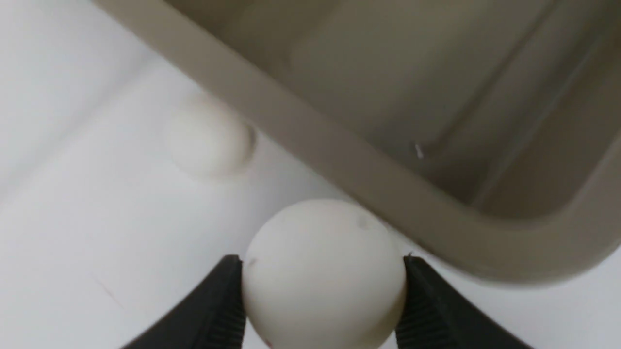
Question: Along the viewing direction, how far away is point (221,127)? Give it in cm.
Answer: 20.0 cm.

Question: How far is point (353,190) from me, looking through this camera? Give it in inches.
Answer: 4.6 in.

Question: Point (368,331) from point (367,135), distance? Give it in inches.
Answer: 5.5 in.

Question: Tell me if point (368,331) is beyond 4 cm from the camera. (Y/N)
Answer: Y.

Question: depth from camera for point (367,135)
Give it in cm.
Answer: 22.3 cm.

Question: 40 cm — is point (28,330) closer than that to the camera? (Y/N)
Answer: Y.

